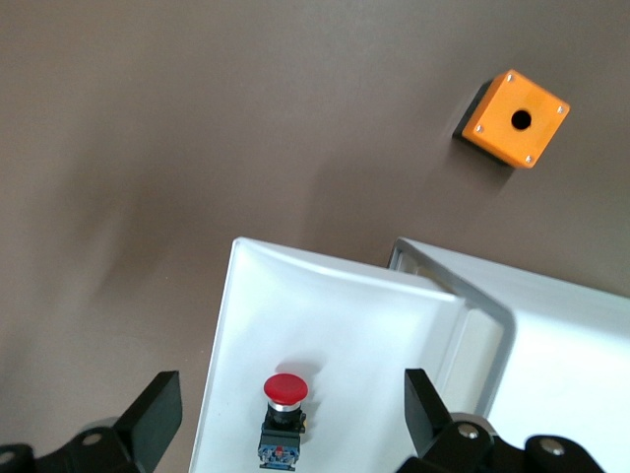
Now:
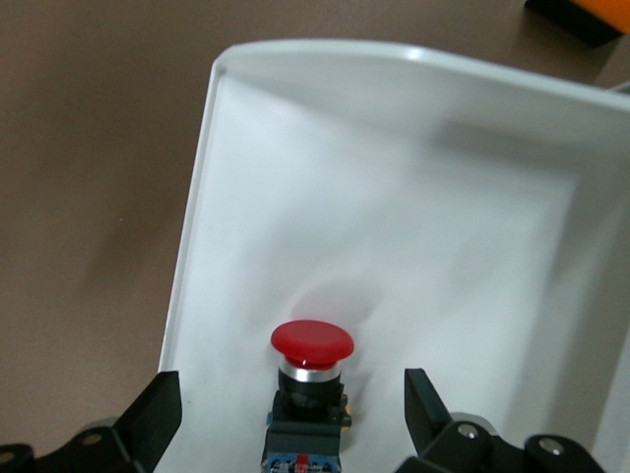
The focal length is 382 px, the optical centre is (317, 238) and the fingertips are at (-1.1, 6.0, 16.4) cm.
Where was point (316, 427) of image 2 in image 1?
[287, 433]
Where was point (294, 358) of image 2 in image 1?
[275, 400]
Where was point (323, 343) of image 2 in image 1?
[291, 392]
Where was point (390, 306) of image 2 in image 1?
[331, 367]
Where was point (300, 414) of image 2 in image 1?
[278, 426]
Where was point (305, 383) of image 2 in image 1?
[280, 412]
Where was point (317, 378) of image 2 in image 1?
[287, 409]
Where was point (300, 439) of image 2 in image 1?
[278, 439]
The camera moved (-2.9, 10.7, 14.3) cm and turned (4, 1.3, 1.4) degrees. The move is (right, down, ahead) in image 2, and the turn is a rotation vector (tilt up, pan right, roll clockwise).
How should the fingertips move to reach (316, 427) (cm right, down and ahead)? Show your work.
Match in image 1: (287, 433)
Lens distortion: too large to triangulate
Estimated depth ≈ 16.9 cm
Right of the camera = (x - centre x) * depth / focal length = (316 - 317) * 16.9 / 382 = 0.0 cm
Down from the camera = (y - centre y) * depth / focal length = (427 - 238) * 16.9 / 382 = 8.4 cm
Offset = (right, down, depth) - fingertips = (0.0, 8.4, 16.9) - (-1.1, 6.0, 16.4) = (1.1, 2.4, 0.5) cm
Between the fingers? no
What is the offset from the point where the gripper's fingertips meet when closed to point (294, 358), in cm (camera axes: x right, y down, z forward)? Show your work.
Match in image 1: (275, 400)
Lens distortion: small
Corrected for the turn = (275, 400) rotated by (-4, -1.3, -1.4) degrees = (269, 434)
Disparity in y = 434 - 358 = 76 px
Pixels from centre = 434 - 238 = 196 px
Depth = (focal length * move down - pixels from centre * move ahead) / disparity = (382 * 10.7 - 196 * 14.3) / 76 = (4087.4 - 2802.8) / 76 = 1284.6 / 76 = 16.9 cm
Right of the camera = (x - centre x) * depth / focal length = (294 - 317) * 16.9 / 382 = -1.0 cm
Down from the camera = (y - centre y) * depth / focal length = (358 - 238) * 16.9 / 382 = 5.3 cm
Offset = (right, down, depth) - fingertips = (-1.0, 5.3, 16.9) - (-1.1, 6.0, 16.4) = (0.1, -0.7, 0.5) cm
Between the fingers? maybe
